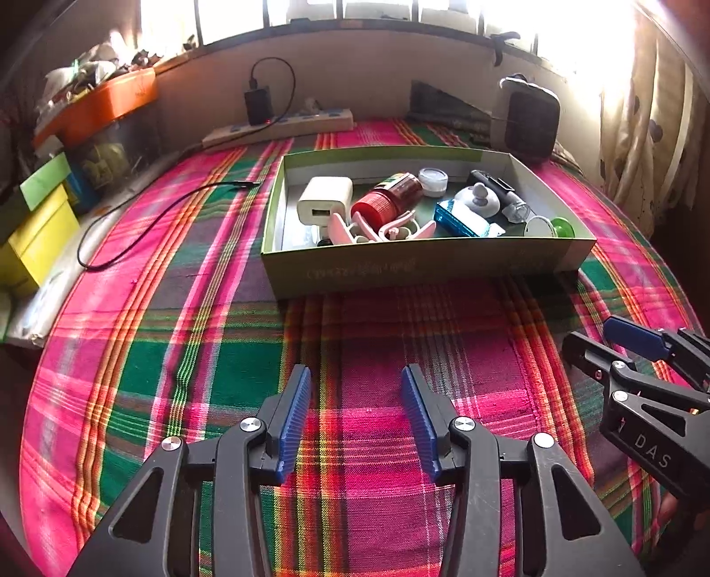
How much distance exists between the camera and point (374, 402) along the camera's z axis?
119mm

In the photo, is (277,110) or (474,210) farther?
(277,110)

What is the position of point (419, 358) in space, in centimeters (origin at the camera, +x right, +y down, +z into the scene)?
(3.2, 2.8, 13.2)

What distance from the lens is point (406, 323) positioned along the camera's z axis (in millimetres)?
146

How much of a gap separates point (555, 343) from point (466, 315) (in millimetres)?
63

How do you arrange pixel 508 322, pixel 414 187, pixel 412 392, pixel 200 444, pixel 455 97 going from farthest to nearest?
pixel 455 97 → pixel 414 187 → pixel 508 322 → pixel 412 392 → pixel 200 444

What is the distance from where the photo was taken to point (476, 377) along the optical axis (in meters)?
0.124

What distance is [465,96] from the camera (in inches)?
15.74

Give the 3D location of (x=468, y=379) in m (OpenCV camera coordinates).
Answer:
(0.057, 0.039, 0.124)

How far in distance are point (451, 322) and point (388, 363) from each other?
44 millimetres

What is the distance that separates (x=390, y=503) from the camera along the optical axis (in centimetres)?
9.0

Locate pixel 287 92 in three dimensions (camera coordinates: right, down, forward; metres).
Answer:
(-0.127, -0.396, 0.397)

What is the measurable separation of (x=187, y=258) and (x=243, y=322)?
0.092 meters

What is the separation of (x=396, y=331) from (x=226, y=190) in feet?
0.771

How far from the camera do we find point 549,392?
115 mm

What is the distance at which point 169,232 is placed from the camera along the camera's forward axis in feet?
0.701

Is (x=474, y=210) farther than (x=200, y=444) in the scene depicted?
Yes

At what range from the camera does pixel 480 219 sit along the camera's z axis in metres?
0.178

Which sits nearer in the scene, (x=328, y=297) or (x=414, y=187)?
(x=328, y=297)

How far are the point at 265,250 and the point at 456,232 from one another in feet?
0.441

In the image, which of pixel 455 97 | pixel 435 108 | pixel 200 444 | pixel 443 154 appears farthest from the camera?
pixel 435 108

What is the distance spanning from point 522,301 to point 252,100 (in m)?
0.459

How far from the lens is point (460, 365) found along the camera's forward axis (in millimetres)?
129
